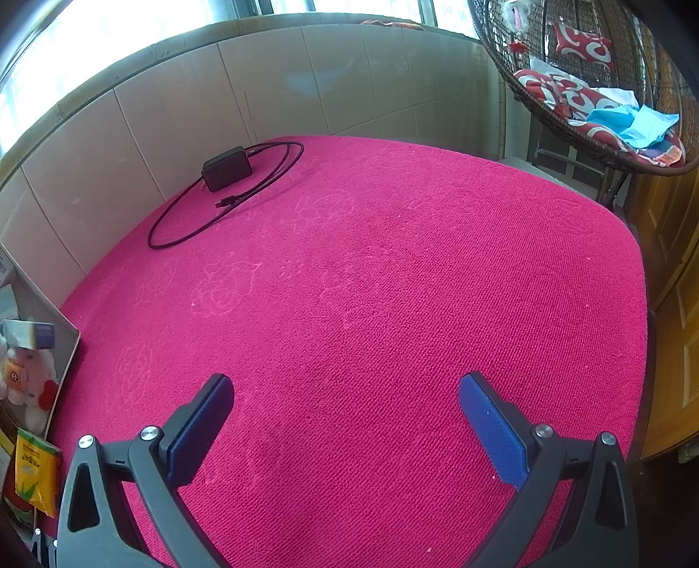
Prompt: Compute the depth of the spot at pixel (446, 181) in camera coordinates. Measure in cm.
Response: 22.4 centimeters

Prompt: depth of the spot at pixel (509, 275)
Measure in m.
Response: 0.144 meters

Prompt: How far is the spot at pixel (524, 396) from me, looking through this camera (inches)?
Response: 3.9 inches

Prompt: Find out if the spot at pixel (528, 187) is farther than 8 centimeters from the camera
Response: Yes

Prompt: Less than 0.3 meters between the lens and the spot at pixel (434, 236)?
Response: Yes

